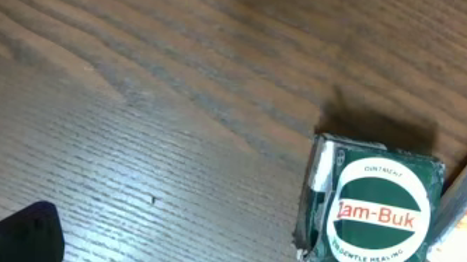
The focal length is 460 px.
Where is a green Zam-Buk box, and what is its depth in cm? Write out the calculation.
Position in the image: (369, 201)
Endpoints: (302, 198), (429, 224)
Size in pixels = sqrt((429 - 302)^2 + (224 - 198)^2) = 130 px
Real size ≈ 6.2 cm
Distance from the camera = focal length * real size / size in pixels = 460 * 6.2 / 130 = 21.9 cm
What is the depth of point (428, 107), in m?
0.24
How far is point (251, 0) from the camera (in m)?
0.23
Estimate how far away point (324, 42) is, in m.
0.24
